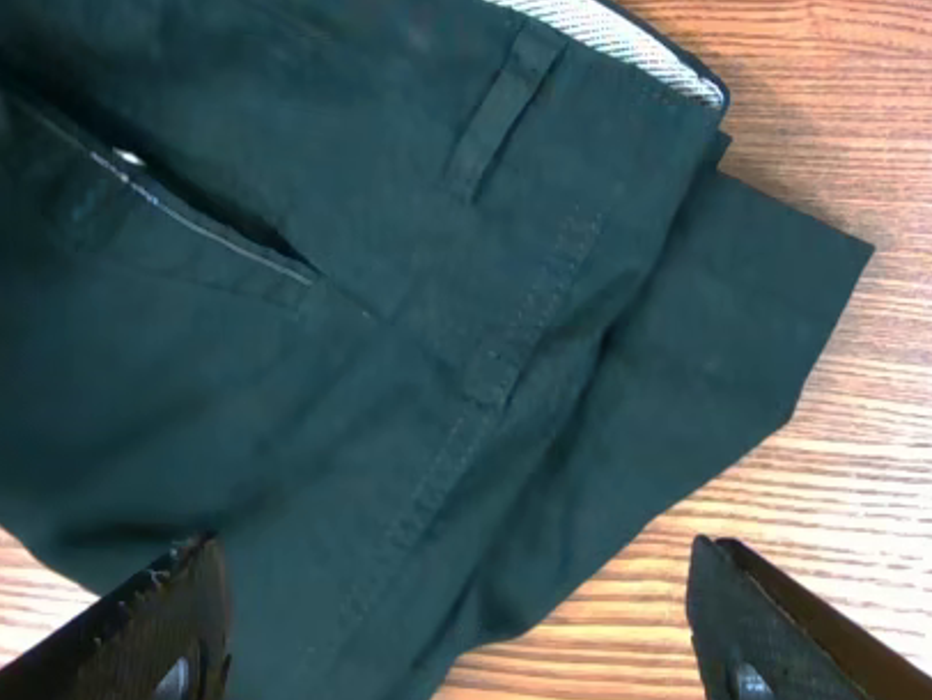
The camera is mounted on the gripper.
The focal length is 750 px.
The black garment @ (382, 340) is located 6 inches from the end effector's fingertips.
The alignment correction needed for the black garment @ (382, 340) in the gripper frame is 1 inch to the left and 2 inches down.
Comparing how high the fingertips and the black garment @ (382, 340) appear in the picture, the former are lower.
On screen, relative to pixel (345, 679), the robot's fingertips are higher.
